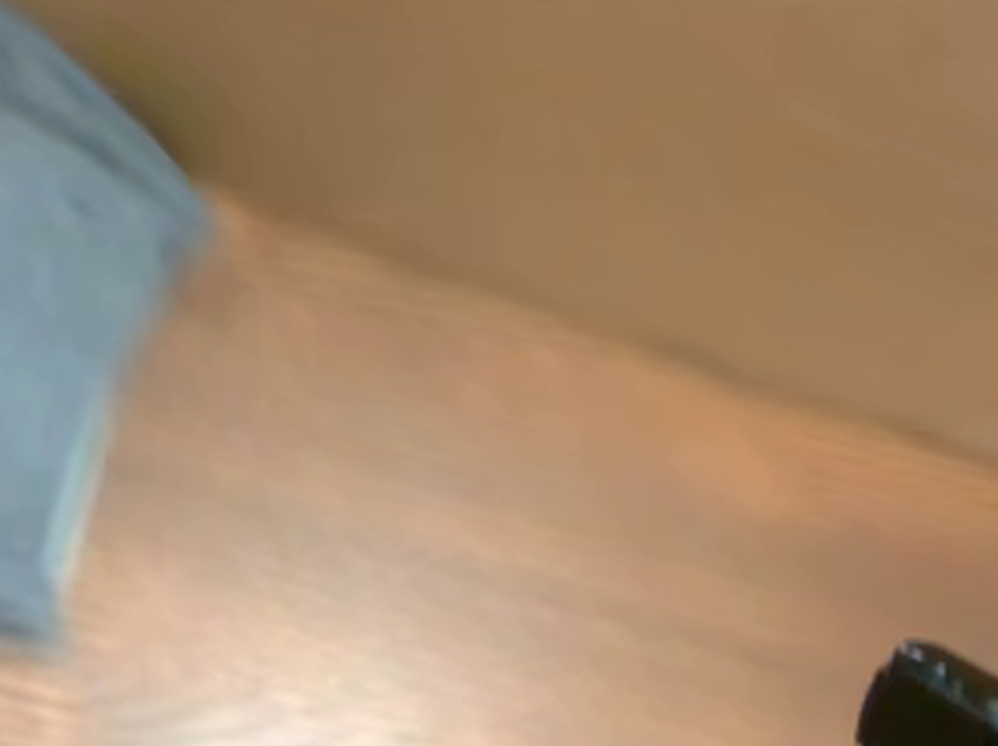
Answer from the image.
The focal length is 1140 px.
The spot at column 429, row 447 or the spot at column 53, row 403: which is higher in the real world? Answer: the spot at column 53, row 403
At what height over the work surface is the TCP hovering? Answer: about 43 centimeters
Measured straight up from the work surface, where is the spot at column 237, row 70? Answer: about 11 centimeters
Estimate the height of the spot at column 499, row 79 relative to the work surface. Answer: about 17 centimeters
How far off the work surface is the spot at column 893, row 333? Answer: about 10 centimeters
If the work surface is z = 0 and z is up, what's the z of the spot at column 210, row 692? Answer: about 0 centimeters
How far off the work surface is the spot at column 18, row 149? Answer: about 8 centimeters
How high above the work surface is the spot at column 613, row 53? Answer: about 21 centimeters
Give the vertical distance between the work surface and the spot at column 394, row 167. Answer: about 9 centimeters
